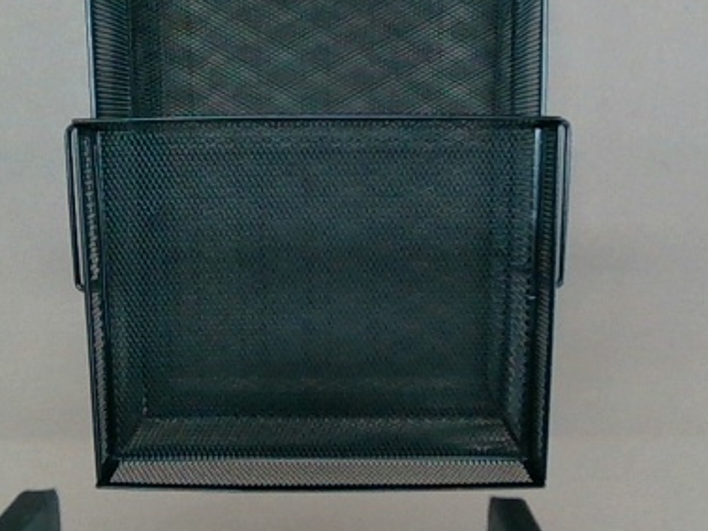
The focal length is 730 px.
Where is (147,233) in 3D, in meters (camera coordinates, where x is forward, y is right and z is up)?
(0.494, -0.142, 0.022)

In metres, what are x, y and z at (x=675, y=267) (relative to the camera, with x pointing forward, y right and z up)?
(0.540, 0.235, -0.001)

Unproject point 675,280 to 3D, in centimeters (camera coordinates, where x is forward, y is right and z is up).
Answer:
(54.2, 23.6, -1.1)

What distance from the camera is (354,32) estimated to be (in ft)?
1.65

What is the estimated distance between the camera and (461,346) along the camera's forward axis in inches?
21.31

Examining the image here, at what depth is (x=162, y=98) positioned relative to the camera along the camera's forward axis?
1.655ft

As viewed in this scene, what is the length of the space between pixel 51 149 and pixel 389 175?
242 mm

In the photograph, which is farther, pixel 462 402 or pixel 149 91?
pixel 462 402

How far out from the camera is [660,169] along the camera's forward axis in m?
0.53

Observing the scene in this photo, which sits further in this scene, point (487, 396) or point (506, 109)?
point (487, 396)

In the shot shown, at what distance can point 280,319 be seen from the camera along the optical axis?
53.4 cm

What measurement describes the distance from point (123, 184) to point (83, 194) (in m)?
0.05

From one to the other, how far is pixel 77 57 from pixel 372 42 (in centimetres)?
20.7

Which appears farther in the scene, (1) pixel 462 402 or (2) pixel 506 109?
(1) pixel 462 402

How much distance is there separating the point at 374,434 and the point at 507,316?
0.12m

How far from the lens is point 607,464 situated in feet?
1.86

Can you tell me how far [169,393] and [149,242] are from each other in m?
0.12

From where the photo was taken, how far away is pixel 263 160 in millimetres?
514

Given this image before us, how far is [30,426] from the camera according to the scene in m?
0.55

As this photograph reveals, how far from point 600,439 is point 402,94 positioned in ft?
0.98

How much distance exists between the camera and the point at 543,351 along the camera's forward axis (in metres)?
0.40
